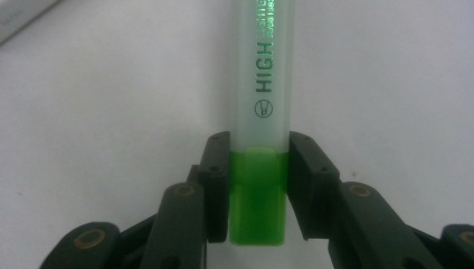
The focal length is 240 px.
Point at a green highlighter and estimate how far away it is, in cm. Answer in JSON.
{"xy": [264, 17], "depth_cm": 7.7}
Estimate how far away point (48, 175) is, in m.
0.120
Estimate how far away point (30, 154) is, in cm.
11.9
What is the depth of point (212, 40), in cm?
12.3
